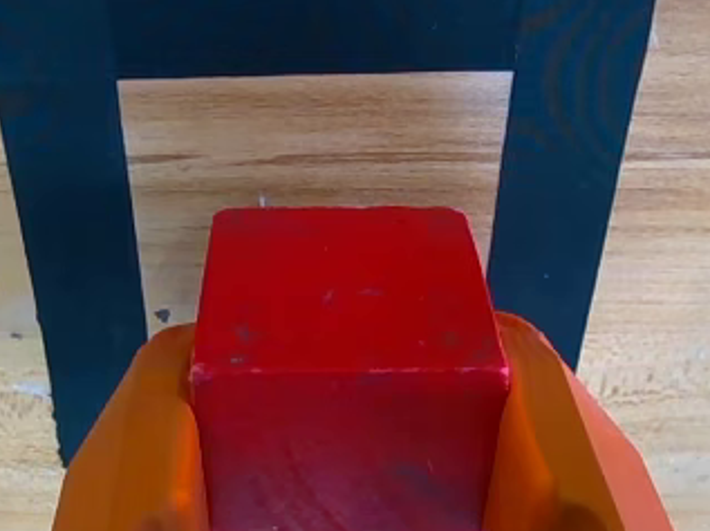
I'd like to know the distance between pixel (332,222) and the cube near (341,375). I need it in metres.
0.031 m
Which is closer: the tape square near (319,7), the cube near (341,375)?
the cube
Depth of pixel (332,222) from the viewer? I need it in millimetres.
132 mm
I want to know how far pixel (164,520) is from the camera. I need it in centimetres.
9.6 cm
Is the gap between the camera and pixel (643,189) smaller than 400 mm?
yes
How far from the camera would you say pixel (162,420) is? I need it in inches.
4.3 in
